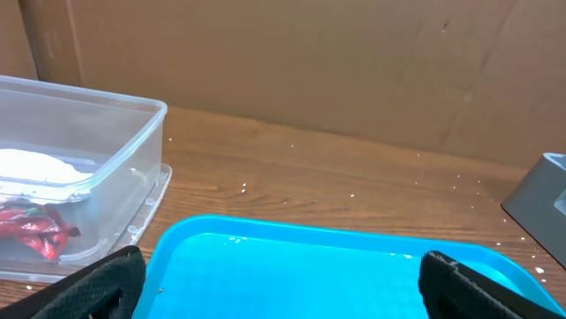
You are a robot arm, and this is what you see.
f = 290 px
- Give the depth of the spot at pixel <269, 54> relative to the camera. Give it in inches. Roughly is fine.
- 22 in
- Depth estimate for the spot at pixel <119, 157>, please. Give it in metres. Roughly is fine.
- 0.24 m
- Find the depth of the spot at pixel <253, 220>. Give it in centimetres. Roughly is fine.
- 33 cm
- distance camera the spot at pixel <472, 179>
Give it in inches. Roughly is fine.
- 22 in
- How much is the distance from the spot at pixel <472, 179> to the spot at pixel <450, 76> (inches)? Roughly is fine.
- 8 in
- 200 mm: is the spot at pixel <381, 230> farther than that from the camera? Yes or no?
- yes
